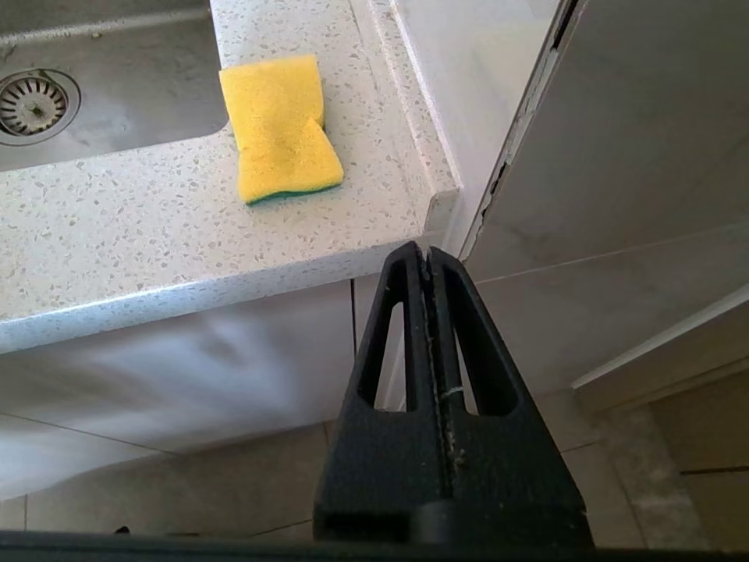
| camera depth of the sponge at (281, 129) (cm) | 30.5 |
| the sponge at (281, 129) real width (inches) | 2.2 |
